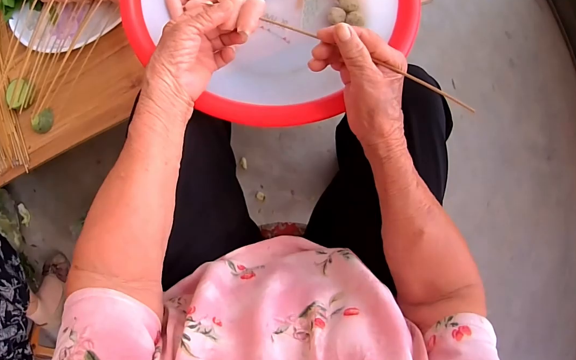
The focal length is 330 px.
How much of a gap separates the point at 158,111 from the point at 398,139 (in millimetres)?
228

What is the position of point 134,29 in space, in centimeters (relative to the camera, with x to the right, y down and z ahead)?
(-17.8, -18.6, 34.3)

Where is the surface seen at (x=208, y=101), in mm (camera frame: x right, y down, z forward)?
(-84, -84, 341)

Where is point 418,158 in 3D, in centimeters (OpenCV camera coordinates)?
(14.6, -2.2, 34.5)

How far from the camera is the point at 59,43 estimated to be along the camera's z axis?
42.0cm

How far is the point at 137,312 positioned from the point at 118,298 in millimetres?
19

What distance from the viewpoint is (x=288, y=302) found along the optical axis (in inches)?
12.11

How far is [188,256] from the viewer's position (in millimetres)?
373

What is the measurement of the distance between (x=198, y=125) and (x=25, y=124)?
37.2cm

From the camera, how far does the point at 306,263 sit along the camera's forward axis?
371 millimetres

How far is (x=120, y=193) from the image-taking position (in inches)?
10.44

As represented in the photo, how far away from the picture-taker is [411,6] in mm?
342

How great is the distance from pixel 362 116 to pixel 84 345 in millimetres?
297

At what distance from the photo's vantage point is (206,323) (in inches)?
10.43

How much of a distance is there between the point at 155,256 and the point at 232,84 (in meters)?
0.283

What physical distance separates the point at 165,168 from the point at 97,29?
0.331 meters

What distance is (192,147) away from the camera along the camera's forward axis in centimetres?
37.2

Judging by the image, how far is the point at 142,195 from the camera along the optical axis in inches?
10.76
